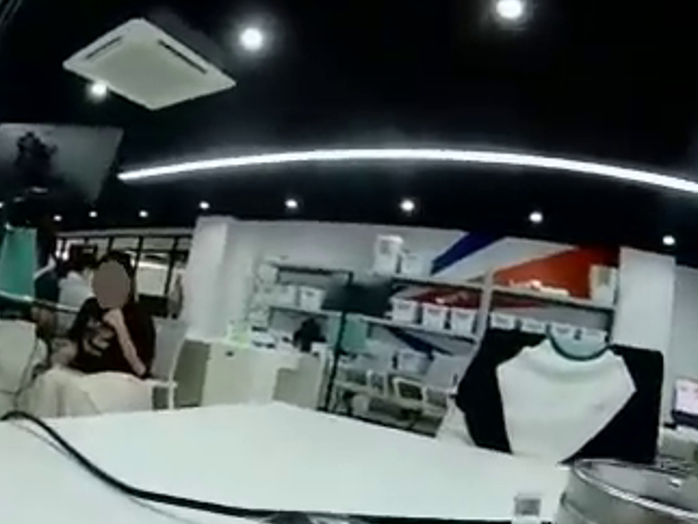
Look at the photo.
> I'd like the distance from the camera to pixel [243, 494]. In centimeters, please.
33.7 cm from the camera.
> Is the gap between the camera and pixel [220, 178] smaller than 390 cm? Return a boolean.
False
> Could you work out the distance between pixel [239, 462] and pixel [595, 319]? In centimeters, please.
I'd say 473.1 cm.
